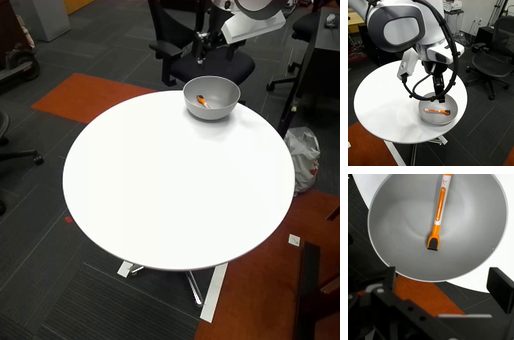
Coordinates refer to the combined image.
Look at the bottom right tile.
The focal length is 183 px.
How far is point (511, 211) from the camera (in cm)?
28.5
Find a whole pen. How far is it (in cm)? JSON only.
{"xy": [440, 208], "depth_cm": 26.7}
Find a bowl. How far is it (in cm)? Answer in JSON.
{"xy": [400, 226], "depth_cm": 28.8}
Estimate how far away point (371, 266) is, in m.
1.362
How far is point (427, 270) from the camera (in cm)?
28.8
